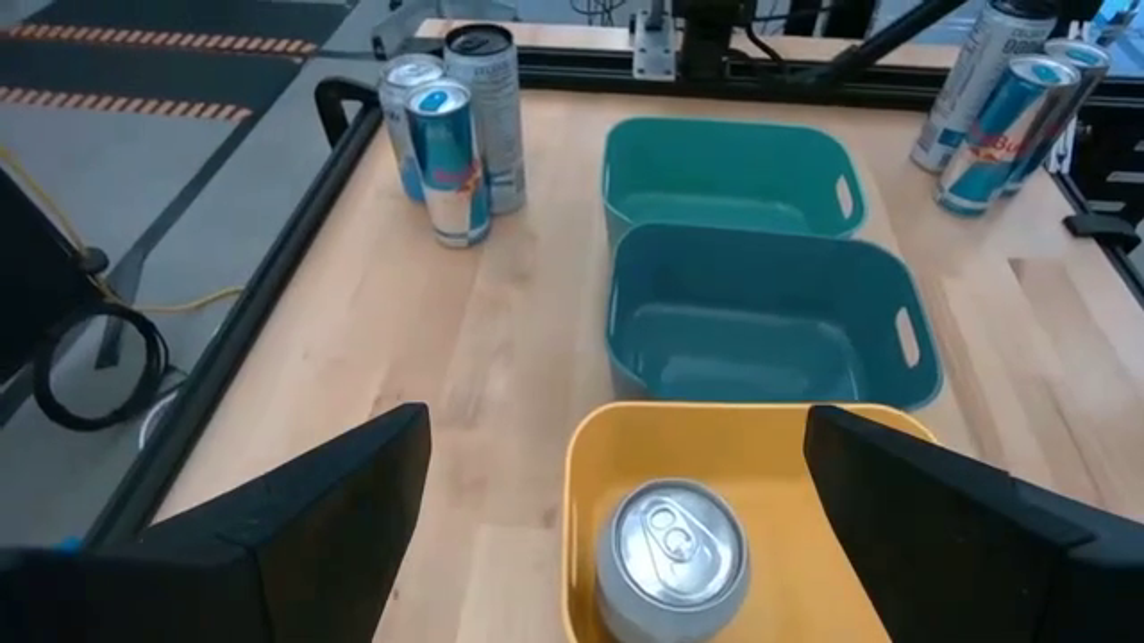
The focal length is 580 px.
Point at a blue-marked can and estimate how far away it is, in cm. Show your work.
Location: (1039, 79)
Endpoints: (978, 116), (1025, 150)
Size in the image = sqrt((1025 - 978)^2 + (150 - 116)^2) = 58 px
True size: about 4.8 cm
Depth = focal length * true size / size in the image = 580 * 4.8 / 58 = 48.0 cm
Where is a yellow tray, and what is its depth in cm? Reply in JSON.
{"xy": [728, 445], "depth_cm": 35.4}
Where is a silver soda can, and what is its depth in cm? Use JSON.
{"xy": [478, 43], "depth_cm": 44.9}
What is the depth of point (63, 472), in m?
1.276
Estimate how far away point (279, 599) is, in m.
0.062
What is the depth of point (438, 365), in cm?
44.2
